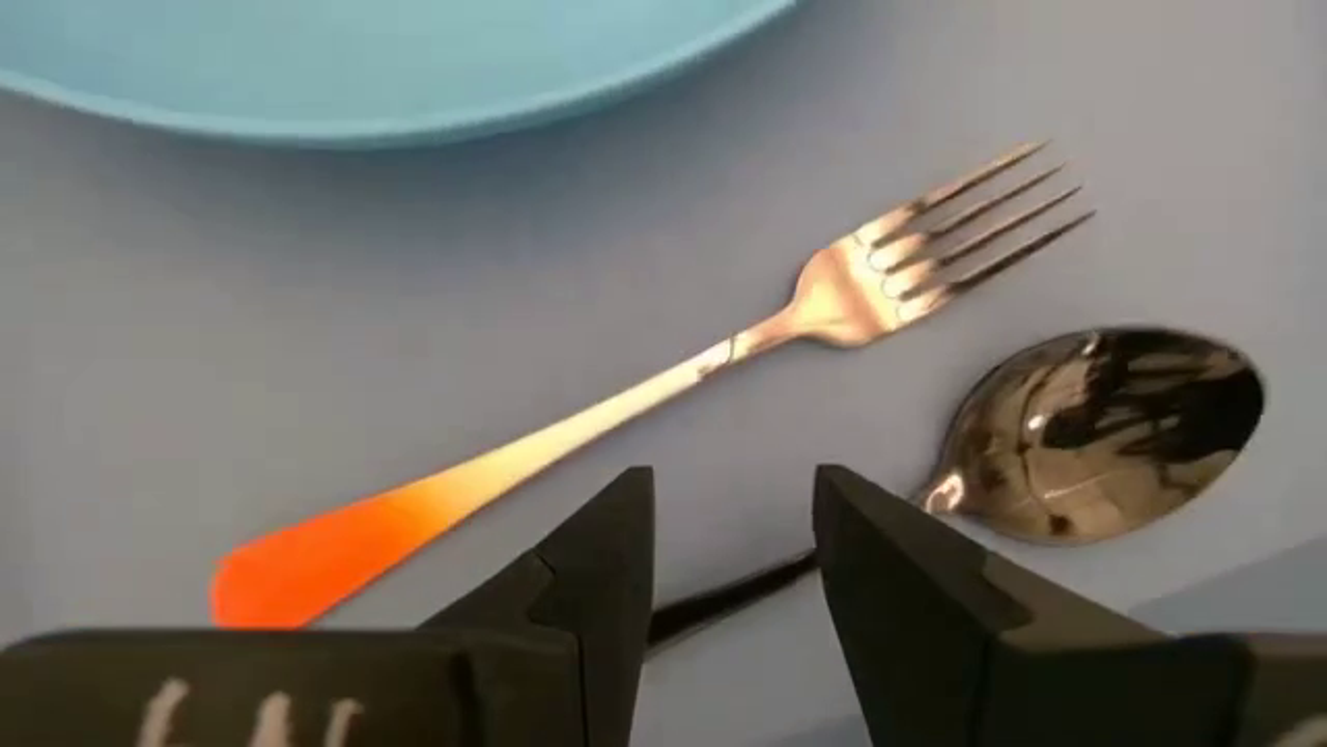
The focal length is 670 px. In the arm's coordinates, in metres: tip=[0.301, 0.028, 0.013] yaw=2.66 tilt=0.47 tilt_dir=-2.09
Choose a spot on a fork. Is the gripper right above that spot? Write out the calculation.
Fork: pixel (660, 389)
Going straight down, the gripper lands at: (719, 484)
Gap right in the image ≈ -0.012 m
Gap up in the image ≈ 0.019 m
Image right, in the arm's axes = (cos(yaw), sin(yaw)) = (cos(2.66), sin(2.66)) = (-0.886, 0.463)
Image up, in the arm's axes = (-sin(yaw), cos(yaw)) = (-0.463, -0.886)
Move = gap right · image right + gap up · image up = -0.012 · (-0.886, 0.463) + 0.019 · (-0.463, -0.886) = (0.002, -0.022) m
Goal = tip + move = (0.301, 0.028) + (0.002, -0.022) = (0.303, 0.006) m
Distance to move = √(0.002² + (-0.022)²) = 0.022 m
Lined up (within 0.02 m)? 0.022 ≥ 0.02, so no
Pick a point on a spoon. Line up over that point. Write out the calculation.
Spoon: pixel (1089, 416)
Going straight down, the gripper lands at: (719, 484)
Gap right in the image ≈ 0.069 m
Gap up in the image ≈ 0.013 m
Image right, in the arm's axes = (cos(yaw), sin(yaw)) = (cos(2.66), sin(2.66)) = (-0.886, 0.463)
Image up, in the arm's axes = (-sin(yaw), cos(yaw)) = (-0.463, -0.886)
Move = gap right · image right + gap up · image up = 0.069 · (-0.886, 0.463) + 0.013 · (-0.463, -0.886) = (-0.067, 0.020) m
Goal = tip + move = (0.301, 0.028) + (-0.067, 0.020) = (0.234, 0.048) m
Distance to move = √((-0.067)² + 0.020²) = 0.070 m
Already lined up (within 0.02 m)? 0.070 ≥ 0.02, so no
